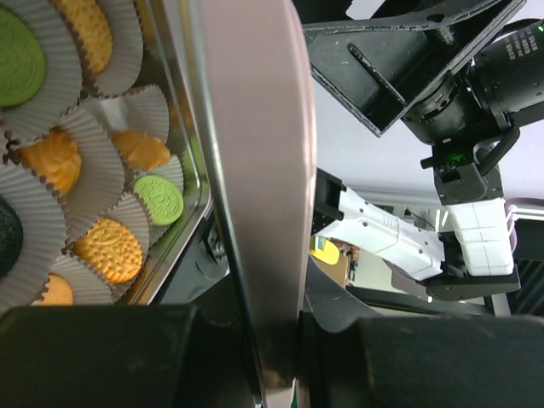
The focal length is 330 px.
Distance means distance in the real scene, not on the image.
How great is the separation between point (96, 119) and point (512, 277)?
508 mm

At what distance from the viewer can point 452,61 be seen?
0.183m

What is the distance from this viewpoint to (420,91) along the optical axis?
0.190 m

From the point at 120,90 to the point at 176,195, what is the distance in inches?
3.98

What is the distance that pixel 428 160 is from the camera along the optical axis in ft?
1.044

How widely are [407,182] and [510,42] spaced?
0.703 meters

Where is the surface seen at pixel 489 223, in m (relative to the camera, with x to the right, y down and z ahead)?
(0.248, 0.022, 0.374)

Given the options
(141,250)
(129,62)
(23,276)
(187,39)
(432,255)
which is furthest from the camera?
(432,255)

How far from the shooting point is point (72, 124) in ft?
0.632

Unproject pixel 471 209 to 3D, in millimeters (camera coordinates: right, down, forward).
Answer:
(218, 6, 359)

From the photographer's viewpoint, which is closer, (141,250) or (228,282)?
(228,282)

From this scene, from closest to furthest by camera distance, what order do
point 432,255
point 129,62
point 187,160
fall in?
point 129,62, point 187,160, point 432,255

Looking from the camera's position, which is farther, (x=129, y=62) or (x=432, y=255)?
(x=432, y=255)

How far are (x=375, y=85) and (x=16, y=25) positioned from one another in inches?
7.46

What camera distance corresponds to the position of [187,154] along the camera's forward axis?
288 mm

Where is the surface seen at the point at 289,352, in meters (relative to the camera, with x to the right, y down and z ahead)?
(0.005, 0.040, 0.089)

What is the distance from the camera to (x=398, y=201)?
0.964 metres

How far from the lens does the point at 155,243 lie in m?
0.270

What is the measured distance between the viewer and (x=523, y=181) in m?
0.753

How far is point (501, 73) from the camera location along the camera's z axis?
0.245m

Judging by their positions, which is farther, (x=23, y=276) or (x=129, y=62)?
(x=129, y=62)

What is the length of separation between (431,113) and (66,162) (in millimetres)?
267

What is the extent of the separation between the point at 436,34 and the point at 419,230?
1.235 feet
